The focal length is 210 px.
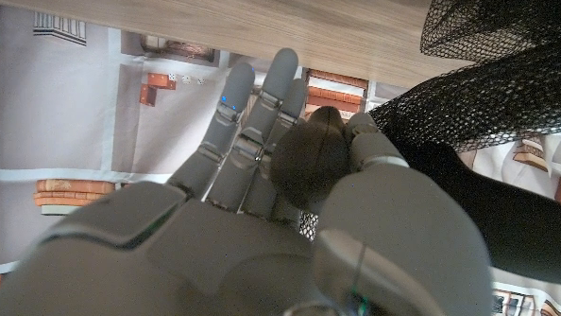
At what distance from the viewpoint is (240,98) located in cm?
12.3

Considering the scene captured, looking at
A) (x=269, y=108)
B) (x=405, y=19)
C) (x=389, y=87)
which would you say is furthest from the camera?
(x=389, y=87)

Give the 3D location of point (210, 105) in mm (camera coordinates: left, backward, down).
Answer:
(138, -412, -95)

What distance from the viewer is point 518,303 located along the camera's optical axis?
0.562m

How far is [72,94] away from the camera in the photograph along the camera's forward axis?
0.363 meters

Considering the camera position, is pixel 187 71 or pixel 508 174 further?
pixel 508 174

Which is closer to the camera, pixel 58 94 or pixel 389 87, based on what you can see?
pixel 58 94

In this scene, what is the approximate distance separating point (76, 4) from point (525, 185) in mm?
998

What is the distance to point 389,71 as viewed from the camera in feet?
1.351

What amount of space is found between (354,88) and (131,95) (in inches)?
17.55

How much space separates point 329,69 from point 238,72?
13.96 inches

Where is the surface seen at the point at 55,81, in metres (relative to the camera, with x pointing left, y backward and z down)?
(0.380, -0.350, -0.118)

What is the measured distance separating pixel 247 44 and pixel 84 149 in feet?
1.133

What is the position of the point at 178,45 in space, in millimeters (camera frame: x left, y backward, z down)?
(190, -390, -191)

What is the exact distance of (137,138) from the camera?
394mm

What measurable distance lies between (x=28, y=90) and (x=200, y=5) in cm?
32.8

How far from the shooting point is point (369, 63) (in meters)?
0.388

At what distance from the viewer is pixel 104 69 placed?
14.75 inches

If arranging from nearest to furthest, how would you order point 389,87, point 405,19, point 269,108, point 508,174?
point 269,108, point 405,19, point 389,87, point 508,174

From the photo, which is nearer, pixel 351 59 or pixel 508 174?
pixel 351 59

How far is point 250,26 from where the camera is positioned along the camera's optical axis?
0.306m

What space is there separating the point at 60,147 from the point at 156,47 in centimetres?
23.6

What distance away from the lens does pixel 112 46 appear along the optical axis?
37.4cm
